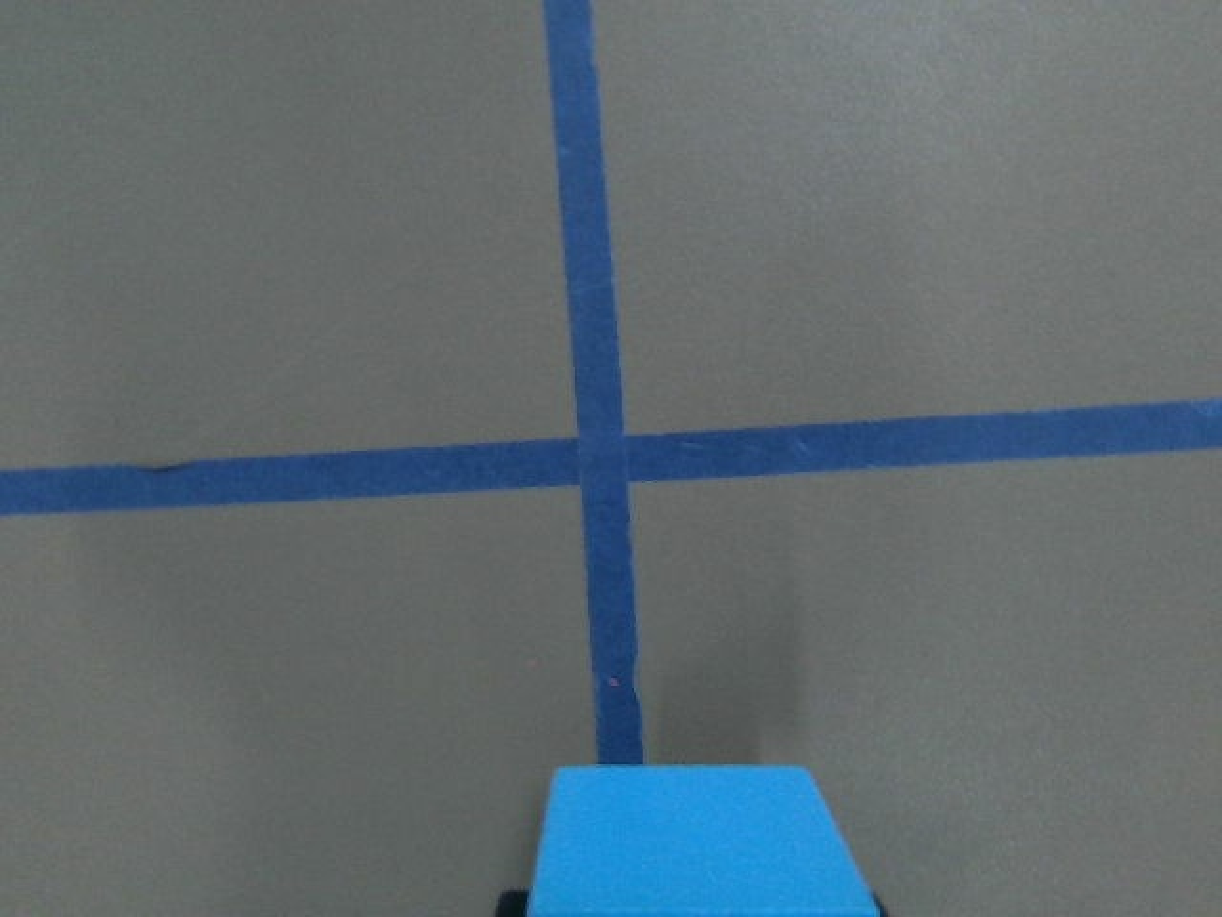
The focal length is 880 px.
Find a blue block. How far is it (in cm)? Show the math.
Position in the image: (642, 841)
Edges: (543, 841), (842, 841)
Apparent size = 842 - 543 = 299 px
Real size: about 4.7 cm
Depth = focal length * real size / apparent size = 880 * 4.7 / 299 = 13.8 cm
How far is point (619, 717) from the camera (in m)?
0.187
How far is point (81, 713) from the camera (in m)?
0.195
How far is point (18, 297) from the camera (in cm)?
19.4
